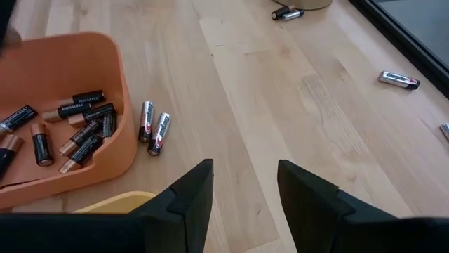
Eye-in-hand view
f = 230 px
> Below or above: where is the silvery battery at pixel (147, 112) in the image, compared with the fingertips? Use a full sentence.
The silvery battery at pixel (147, 112) appears above the fingertips in the image.
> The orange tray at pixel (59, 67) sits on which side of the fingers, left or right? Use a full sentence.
Aligning the TCP with the orange tray at pixel (59, 67) requires a shift to the left.
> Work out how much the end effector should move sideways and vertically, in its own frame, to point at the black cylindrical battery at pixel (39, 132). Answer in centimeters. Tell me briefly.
It's 21.2 cm left and 3.4 cm down.
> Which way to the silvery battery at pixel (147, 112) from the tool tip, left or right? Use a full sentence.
Relative to my fingers, the silvery battery at pixel (147, 112) is on my left.
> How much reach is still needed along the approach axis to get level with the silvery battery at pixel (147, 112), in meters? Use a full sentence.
The approach depth from the fingertips to the silvery battery at pixel (147, 112) is about 0.156 m.
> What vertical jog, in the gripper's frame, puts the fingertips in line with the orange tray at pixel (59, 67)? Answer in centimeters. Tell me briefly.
Move the gripper 3.1 cm up.
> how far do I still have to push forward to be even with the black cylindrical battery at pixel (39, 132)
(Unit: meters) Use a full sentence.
Depth-wise, along the approach, the black cylindrical battery at pixel (39, 132) lies in front of the fingers by 0.128 m.
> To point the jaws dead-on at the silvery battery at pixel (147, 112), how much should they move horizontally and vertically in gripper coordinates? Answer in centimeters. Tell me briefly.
The gripper should go 10.3 cm left and 2.1 cm down.
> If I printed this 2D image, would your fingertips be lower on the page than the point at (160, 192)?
No.
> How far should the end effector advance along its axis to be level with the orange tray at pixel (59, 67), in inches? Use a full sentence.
The orange tray at pixel (59, 67) lies ahead of the gripper tips, along the gripper axis, by 6.1 in.
